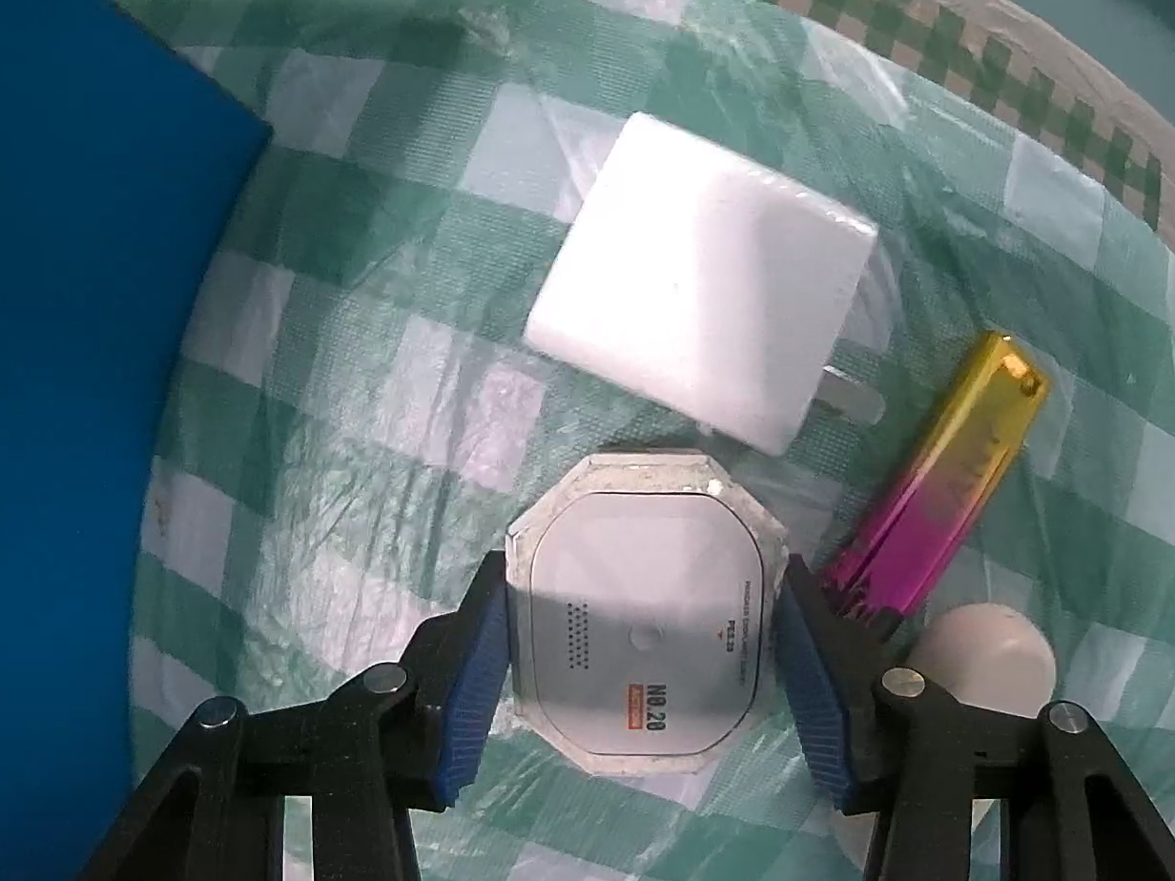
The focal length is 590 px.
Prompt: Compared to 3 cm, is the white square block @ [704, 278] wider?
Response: yes

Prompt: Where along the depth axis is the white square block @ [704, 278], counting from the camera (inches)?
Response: I'd say 3.7 in.

